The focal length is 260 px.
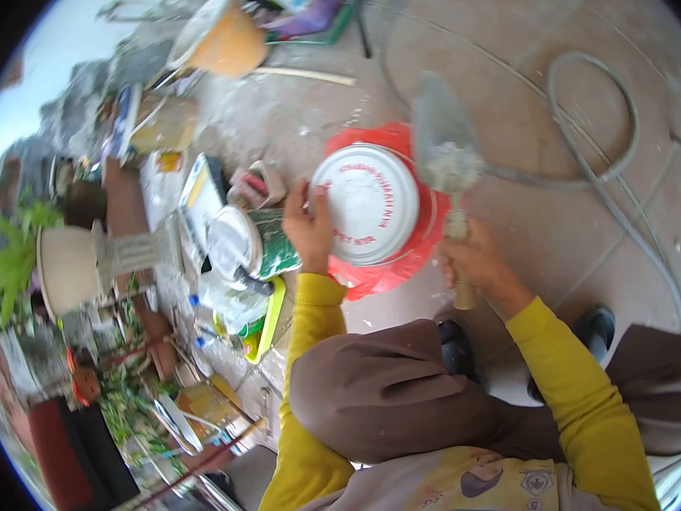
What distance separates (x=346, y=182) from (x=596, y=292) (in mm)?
544

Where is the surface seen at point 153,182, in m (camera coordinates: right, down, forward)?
(-1.106, -0.437, 1.205)

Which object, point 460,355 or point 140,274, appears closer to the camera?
point 460,355

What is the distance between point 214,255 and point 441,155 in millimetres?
522

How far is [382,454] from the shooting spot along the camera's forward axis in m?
0.22

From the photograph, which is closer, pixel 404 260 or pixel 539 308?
pixel 539 308

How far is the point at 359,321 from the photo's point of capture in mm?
640

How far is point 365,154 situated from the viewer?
1.195 ft

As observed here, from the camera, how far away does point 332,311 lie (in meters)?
0.39

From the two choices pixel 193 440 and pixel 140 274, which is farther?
pixel 140 274

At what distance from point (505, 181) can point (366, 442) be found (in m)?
0.48

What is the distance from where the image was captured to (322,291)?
0.38 m

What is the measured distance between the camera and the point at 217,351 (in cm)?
110.6

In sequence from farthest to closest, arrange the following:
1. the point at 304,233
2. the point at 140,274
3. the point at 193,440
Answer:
the point at 140,274 > the point at 193,440 > the point at 304,233

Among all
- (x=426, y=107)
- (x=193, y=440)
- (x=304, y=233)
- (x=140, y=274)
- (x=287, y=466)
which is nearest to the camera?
(x=287, y=466)

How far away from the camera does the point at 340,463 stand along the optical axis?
23.2cm

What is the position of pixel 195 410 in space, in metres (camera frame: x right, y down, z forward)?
(-0.676, 0.686, 0.894)

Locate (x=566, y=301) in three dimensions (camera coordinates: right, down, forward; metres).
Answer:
(0.458, 0.091, 0.377)

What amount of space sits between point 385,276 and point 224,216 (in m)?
0.37

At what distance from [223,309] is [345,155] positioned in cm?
45.1

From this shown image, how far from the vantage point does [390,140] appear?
1.378ft

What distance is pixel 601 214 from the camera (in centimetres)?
31.2

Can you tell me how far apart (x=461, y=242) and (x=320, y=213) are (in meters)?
0.21
